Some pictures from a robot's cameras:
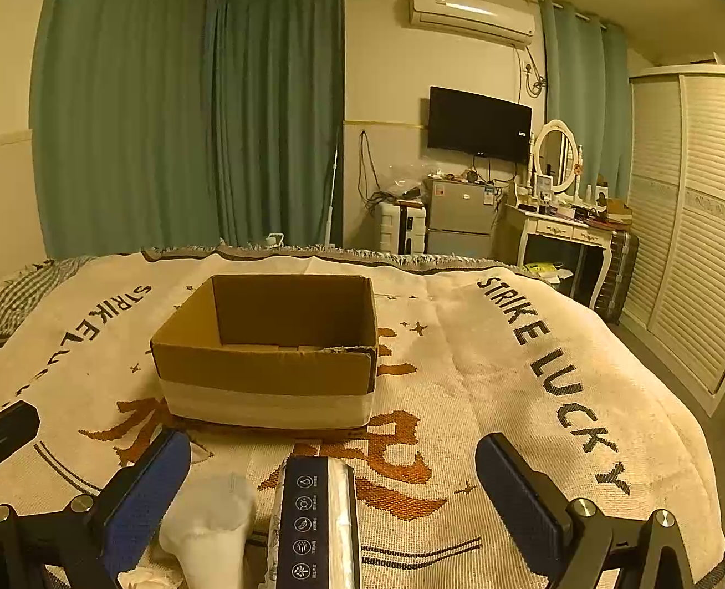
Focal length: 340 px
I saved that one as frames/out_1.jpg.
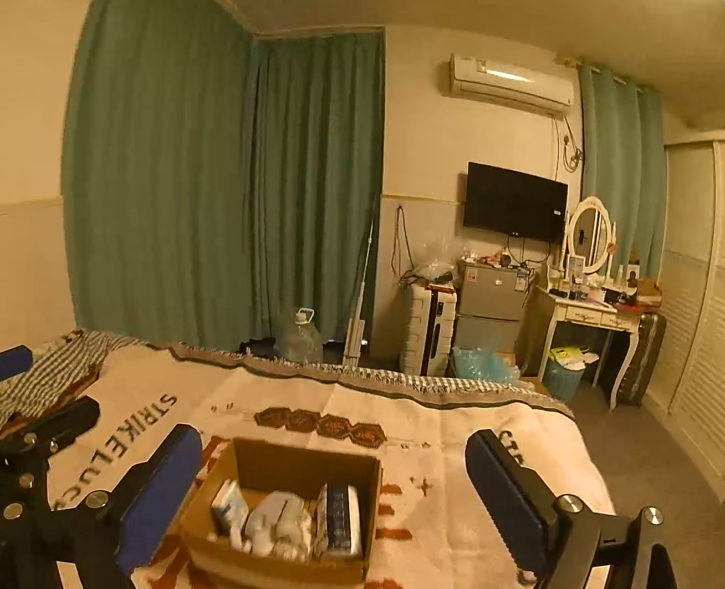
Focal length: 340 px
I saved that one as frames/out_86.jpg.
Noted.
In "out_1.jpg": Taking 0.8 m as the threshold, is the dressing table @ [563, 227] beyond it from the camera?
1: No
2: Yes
2

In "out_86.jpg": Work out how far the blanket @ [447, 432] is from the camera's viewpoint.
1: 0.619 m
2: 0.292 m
1

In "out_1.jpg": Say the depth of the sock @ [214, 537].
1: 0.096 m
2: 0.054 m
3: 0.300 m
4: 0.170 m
4

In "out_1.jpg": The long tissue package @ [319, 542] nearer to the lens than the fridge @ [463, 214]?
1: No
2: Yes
2

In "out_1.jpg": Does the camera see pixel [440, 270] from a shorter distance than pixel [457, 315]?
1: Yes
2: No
2

